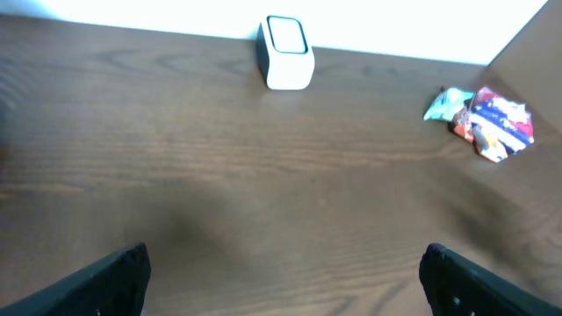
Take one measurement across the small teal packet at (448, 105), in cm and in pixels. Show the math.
Actual span ≈ 5.1 cm
Endpoints: (437, 96), (455, 112)
Span in pixels = √((455 - 437)² + (112 - 96)²) = 24 px
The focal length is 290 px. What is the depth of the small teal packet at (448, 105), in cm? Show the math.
Depth = focal length × actual span / span in pixels = 290 × 5.1 / 24 = 61.6 cm
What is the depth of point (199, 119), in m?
0.438
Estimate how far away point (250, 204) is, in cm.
37.1
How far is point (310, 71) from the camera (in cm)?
52.7
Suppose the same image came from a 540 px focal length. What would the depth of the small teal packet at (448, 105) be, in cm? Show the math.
Depth = focal length × actual span / span in pixels = 540 × 5.1 / 24 = 114.8 cm
